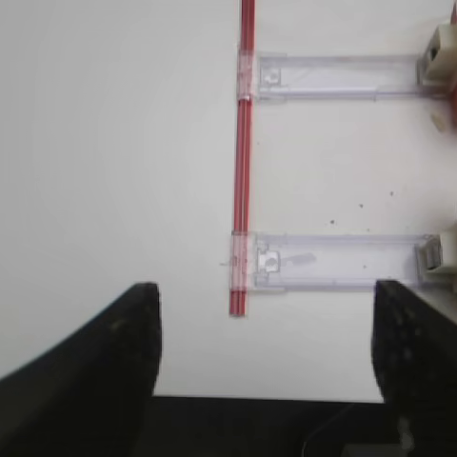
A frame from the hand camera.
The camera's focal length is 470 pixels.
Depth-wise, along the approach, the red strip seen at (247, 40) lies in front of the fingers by 28.0 cm.
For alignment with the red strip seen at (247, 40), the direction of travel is left.
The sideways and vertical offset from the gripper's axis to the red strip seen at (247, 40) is 1.1 cm left and 5.8 cm up.
